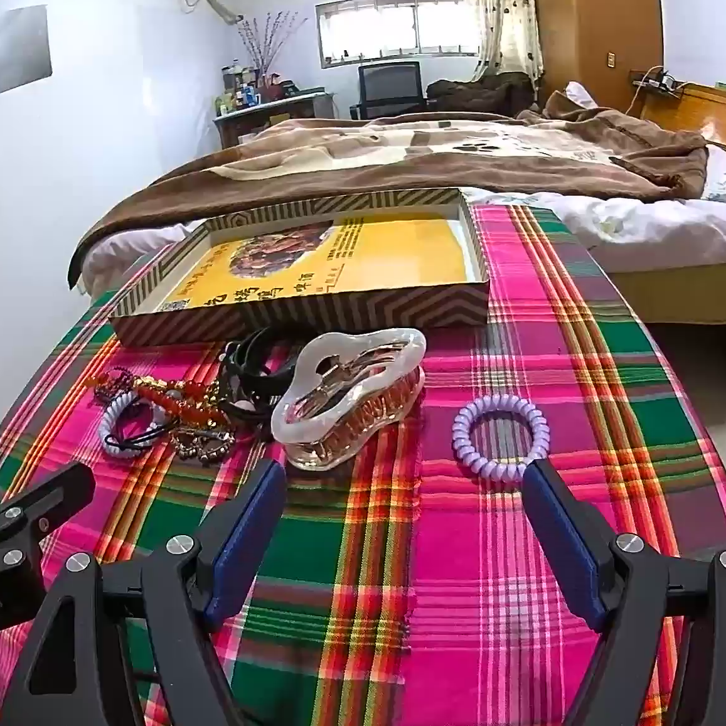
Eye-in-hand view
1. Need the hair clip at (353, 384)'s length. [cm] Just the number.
9.1
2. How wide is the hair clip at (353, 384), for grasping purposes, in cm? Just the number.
5.7
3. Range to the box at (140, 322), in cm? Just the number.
27.0
